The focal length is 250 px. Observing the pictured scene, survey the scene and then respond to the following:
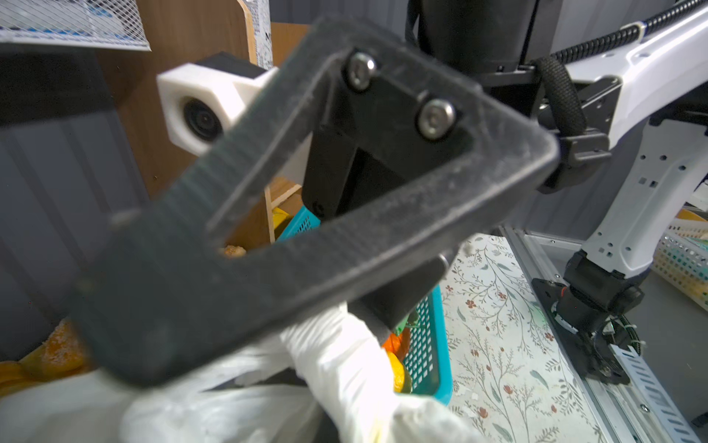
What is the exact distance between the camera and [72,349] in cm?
28.1

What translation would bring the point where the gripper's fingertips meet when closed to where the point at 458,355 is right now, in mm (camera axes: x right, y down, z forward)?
(165, 146, 297)

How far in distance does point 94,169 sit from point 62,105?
8.2 centimetres

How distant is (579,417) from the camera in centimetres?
33.5

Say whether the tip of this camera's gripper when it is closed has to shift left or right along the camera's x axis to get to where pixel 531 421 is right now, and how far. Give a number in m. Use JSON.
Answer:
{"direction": "right", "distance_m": 0.235}

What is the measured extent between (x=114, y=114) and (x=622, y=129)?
0.60m

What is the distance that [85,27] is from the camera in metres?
0.23

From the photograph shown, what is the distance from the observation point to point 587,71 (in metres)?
0.18

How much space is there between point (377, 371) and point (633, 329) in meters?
0.65

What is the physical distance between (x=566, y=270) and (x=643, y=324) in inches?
9.00

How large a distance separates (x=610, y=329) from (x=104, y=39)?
0.82 meters

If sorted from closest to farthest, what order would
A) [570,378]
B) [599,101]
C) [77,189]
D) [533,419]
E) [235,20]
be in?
[599,101] < [235,20] < [533,419] < [77,189] < [570,378]

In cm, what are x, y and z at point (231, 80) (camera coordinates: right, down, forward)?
(-5.0, -5.4, 10.2)

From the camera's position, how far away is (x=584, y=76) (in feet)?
0.59

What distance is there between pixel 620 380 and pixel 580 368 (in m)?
0.05

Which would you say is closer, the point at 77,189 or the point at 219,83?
the point at 219,83

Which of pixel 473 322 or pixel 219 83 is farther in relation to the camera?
pixel 473 322

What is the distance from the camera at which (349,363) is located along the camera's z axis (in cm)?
6.5

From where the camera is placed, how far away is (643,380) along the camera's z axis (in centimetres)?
38.4

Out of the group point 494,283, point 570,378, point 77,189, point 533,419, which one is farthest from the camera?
point 494,283

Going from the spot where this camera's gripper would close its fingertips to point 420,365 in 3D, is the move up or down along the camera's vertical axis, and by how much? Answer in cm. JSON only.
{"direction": "down", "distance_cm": 11.4}

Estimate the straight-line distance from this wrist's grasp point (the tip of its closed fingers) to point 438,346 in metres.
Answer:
0.23

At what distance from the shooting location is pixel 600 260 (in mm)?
368

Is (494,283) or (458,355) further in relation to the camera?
(494,283)

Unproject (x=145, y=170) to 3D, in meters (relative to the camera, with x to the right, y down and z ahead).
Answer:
(-0.354, -0.082, 0.420)

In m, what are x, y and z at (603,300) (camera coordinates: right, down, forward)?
(0.384, 0.113, 0.380)

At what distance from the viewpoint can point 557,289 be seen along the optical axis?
0.52m
